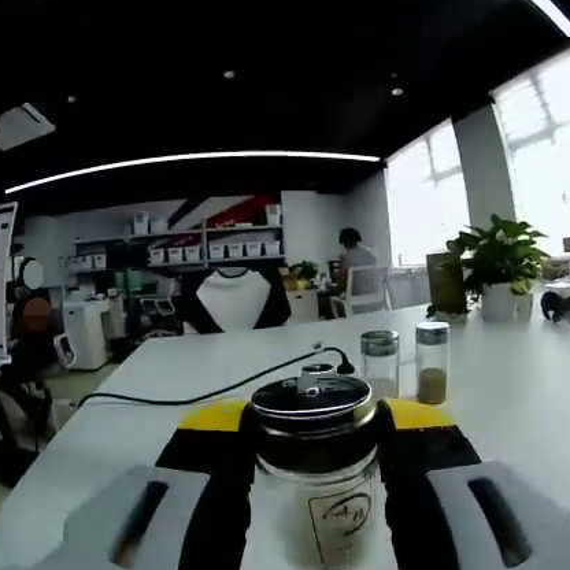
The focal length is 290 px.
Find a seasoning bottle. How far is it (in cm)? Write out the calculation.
Position in the image: (378, 343)
Edges: (363, 364), (398, 364)
Size in the image = 398 − 363 = 35 px
Actual size ≈ 4.7 cm
Distance = focal length × actual size / size in the image = 290 × 4.7 / 35 = 38.9 cm
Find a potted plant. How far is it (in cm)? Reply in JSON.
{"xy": [503, 258], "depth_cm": 80.9}
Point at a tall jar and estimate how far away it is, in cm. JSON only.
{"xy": [317, 443], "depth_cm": 7.8}
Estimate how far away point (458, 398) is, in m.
0.390
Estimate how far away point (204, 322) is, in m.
1.088
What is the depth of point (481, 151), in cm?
244.6
